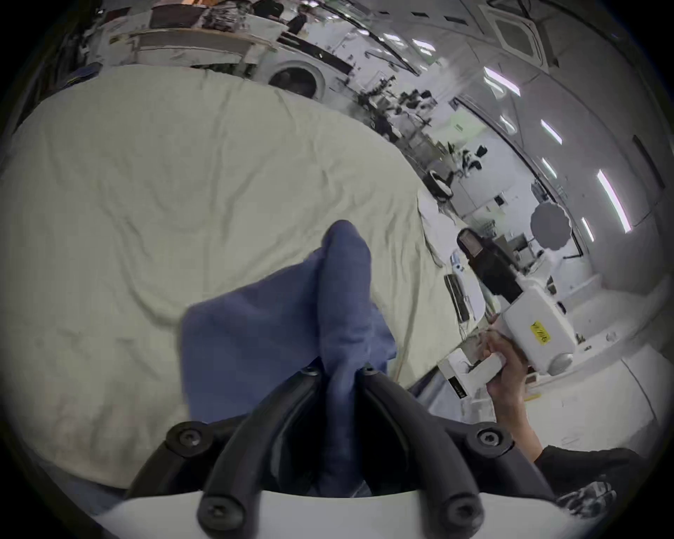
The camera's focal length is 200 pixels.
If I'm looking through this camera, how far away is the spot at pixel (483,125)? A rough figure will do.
10 ft

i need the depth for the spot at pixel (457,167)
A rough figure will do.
10 ft

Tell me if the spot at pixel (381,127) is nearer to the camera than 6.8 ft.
No

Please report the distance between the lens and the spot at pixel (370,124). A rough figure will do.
13 ft

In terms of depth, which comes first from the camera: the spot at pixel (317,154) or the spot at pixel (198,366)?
The spot at pixel (198,366)

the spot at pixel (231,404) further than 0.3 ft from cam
Yes

